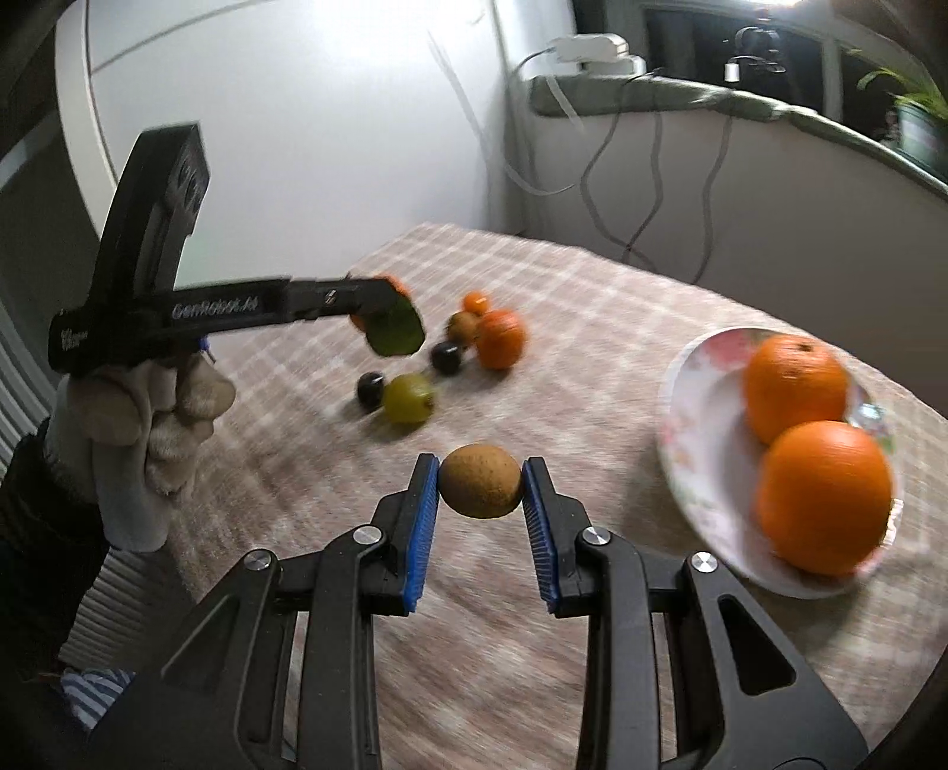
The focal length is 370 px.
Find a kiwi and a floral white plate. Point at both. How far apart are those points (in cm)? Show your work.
Kiwi: at (479, 480), depth ≈ 10.9 cm
Floral white plate: at (709, 450), depth ≈ 16.9 cm
Gap across the image ≈ 12.8 cm
Depth gap = 16.9 - 10.9 = 6.0 cm
Distance = √(gap across the image² + depth gap²) = √(12.8² + 6.0²) = 14.1 cm
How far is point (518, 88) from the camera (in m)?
0.511
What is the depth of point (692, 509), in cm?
12.9
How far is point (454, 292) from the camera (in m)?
0.341
